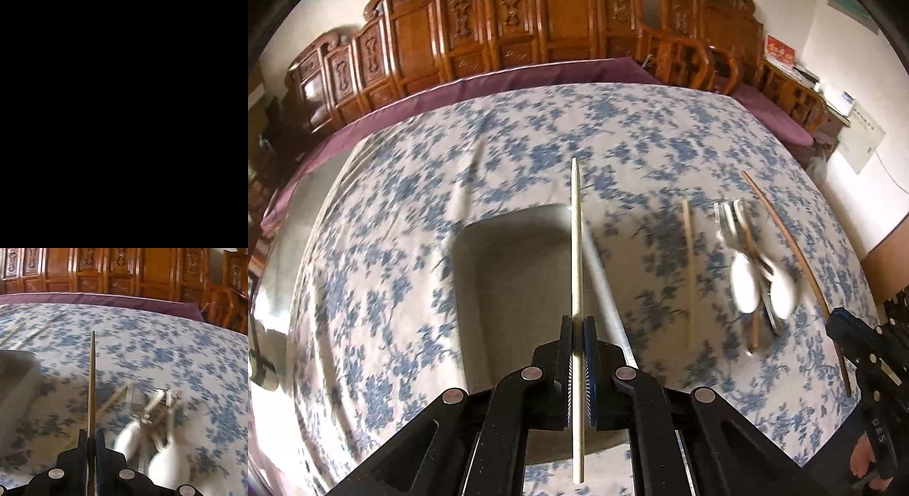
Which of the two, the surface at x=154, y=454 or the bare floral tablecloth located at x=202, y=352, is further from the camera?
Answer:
The bare floral tablecloth located at x=202, y=352
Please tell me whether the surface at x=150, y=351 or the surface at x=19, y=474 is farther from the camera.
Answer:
The surface at x=150, y=351
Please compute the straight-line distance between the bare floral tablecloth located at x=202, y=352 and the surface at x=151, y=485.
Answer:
46.0 cm
